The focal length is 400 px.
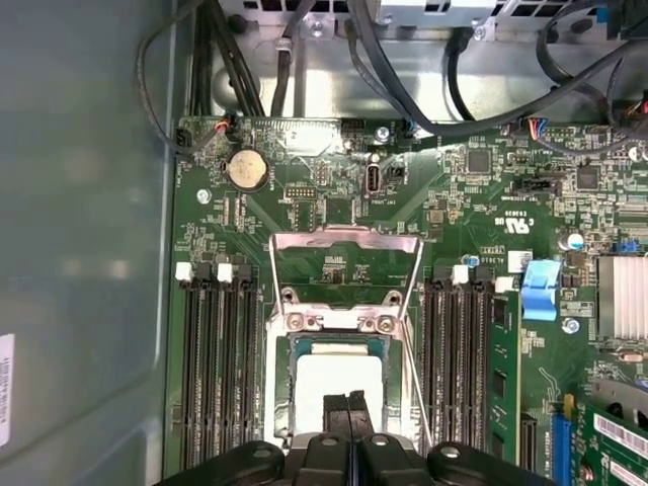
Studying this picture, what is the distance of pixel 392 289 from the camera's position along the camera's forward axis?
0.210m

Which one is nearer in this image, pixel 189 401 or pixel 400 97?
pixel 400 97

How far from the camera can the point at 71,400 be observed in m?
0.136

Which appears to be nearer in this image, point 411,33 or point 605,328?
point 605,328

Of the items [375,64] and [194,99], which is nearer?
[375,64]

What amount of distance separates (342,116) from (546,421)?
0.196 meters

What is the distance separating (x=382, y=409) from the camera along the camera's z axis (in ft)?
0.658

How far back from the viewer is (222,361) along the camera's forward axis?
8.18 inches

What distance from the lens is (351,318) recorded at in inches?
8.05

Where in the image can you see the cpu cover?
(344, 238)

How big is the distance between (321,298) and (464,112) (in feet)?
0.418

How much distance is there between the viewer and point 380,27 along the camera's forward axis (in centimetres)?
23.0

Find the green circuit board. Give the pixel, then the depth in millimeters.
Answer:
(466, 203), 212 millimeters

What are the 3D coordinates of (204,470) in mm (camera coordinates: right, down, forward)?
(-27, 51, 91)

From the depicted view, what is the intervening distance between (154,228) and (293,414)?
117 millimetres

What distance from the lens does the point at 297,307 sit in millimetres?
206

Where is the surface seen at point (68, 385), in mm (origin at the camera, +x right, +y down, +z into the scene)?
(-85, 47, 134)

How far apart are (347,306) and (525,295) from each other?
0.092m

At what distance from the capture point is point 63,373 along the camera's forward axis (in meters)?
0.131
